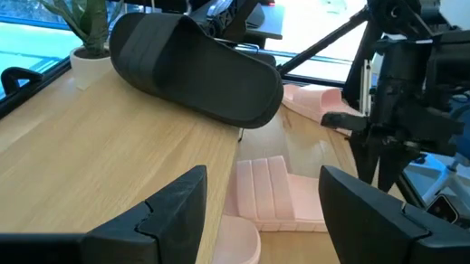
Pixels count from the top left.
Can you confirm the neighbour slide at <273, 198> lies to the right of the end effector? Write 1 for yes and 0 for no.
1
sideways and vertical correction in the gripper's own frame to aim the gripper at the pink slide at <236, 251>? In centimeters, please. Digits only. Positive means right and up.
[-0.8, -19.6]
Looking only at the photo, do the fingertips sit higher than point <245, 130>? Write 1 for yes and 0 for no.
0
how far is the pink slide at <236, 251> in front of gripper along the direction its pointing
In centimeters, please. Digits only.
17.8
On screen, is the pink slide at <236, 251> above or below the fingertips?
below
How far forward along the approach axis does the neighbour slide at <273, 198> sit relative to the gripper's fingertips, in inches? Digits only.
9.8
